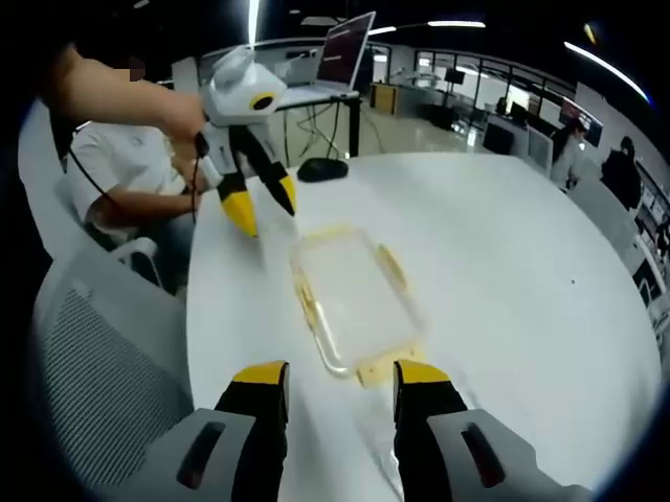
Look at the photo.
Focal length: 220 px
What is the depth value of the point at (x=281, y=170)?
The camera is 0.250 m from the point at (x=281, y=170).

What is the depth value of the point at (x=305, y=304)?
The camera is 0.223 m from the point at (x=305, y=304).

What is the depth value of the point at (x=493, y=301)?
The camera is 0.225 m from the point at (x=493, y=301).

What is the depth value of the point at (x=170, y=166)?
The camera is 0.545 m from the point at (x=170, y=166).

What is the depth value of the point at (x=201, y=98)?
The camera is 0.158 m from the point at (x=201, y=98).

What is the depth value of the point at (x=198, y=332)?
The camera is 0.200 m from the point at (x=198, y=332).

